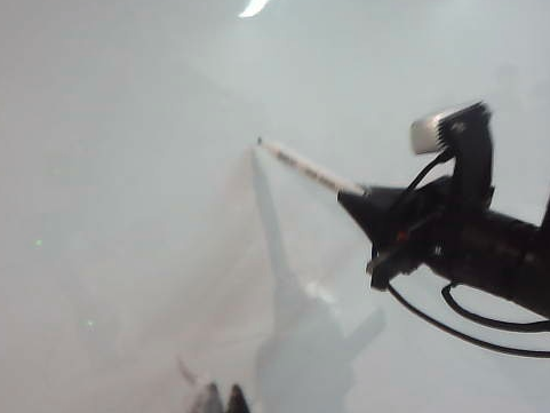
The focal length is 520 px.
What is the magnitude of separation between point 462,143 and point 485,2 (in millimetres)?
334

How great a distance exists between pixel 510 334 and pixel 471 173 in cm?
37.7

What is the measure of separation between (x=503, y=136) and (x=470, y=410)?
0.345m

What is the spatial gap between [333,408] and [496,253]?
13.95 inches

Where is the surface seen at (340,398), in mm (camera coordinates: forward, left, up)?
(637, -79, -233)

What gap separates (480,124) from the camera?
1.232 feet

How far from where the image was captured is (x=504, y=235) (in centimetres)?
36.8

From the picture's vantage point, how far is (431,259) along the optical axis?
0.390m

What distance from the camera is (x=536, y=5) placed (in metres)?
0.624

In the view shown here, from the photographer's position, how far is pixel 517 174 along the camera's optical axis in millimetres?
642

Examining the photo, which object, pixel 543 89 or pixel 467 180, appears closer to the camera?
pixel 467 180

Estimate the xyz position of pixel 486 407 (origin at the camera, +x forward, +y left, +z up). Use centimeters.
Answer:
(67.1, -26.9, -25.6)

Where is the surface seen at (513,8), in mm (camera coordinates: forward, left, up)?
(620, -285, 236)

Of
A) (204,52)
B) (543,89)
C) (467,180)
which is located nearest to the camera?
(467,180)

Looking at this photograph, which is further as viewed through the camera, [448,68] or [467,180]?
[448,68]

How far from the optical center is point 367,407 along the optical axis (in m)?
0.643

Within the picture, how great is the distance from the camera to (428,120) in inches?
14.27

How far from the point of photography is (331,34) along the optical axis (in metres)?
0.582

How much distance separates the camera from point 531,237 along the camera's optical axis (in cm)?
36.2

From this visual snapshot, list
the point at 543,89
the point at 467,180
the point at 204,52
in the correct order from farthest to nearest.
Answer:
1. the point at 543,89
2. the point at 204,52
3. the point at 467,180

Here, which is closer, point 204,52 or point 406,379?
point 204,52

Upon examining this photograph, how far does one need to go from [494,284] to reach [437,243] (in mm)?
47

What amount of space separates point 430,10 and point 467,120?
28.9cm
